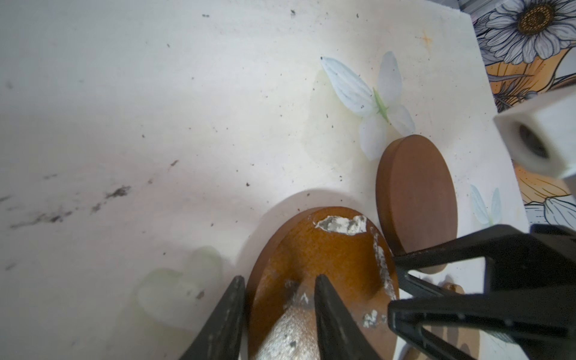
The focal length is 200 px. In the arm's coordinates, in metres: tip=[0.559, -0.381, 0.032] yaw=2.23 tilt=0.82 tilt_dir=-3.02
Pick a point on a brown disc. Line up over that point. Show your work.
Brown disc: pixel (304, 251)
Going straight down, the gripper lands at: (277, 289)
Error right in the image ≈ 0.015 m
Error up in the image ≈ 0.015 m
Image right, in the arm's axes = (cos(yaw), sin(yaw)) = (cos(2.23), sin(2.23)) = (-0.612, 0.790)
Image up, in the arm's axes = (-sin(yaw), cos(yaw)) = (-0.790, -0.612)
Move = error right * image right + error up * image up = 0.015 * (-0.612, 0.790) + 0.015 * (-0.790, -0.612) = (-0.021, 0.003) m
Goal = tip + move = (0.559, -0.381) + (-0.021, 0.003) = (0.538, -0.378) m
Distance to move = sqrt((-0.021)^2 + 0.003^2) = 0.021 m
Lined up before the move (within 0.02 m)? 0.021 >= 0.02, so no
